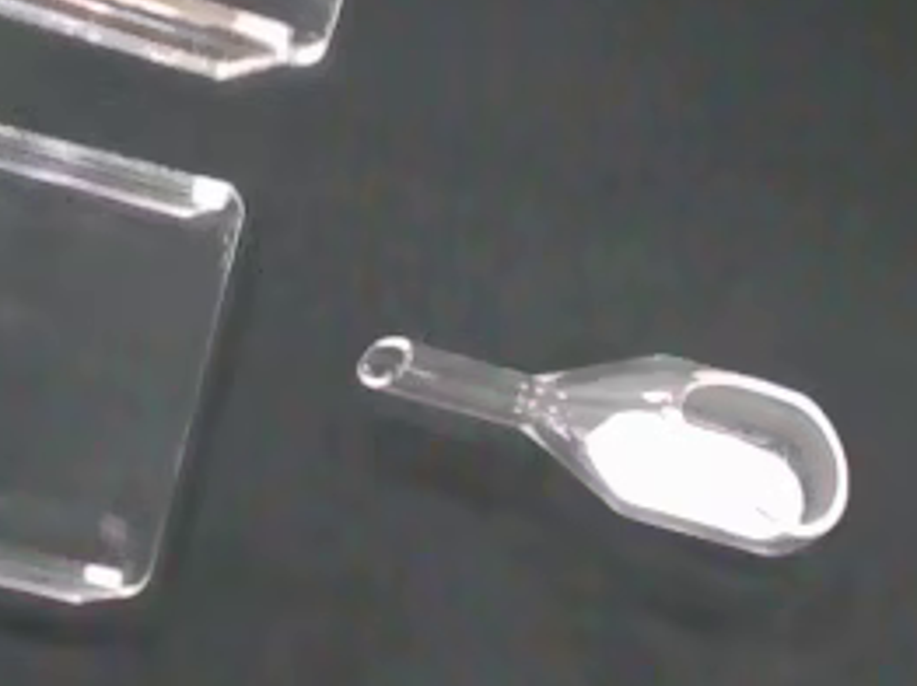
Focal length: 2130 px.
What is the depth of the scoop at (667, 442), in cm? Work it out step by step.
Physical span ≈ 10.8 cm
Endpoints: (362, 361), (849, 491)
Apparent span = √((849 - 362)² + (491 - 361)²) = 504 px
Distance = focal length · physical span / apparent span = 2130 · 10.8 / 504 = 45.6 cm
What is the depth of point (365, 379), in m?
0.450
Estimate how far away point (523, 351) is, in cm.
46.4
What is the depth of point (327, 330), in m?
0.454
